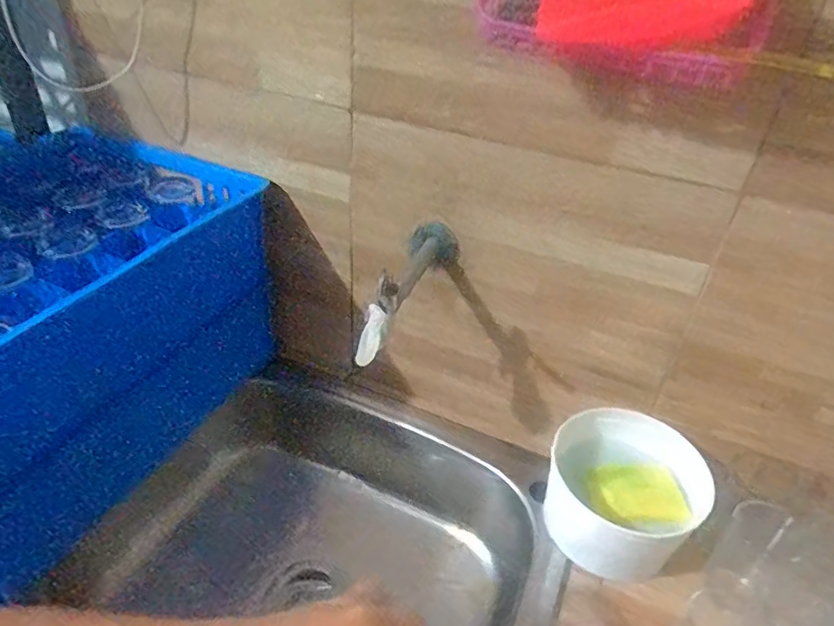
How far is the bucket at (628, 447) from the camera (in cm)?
66.4
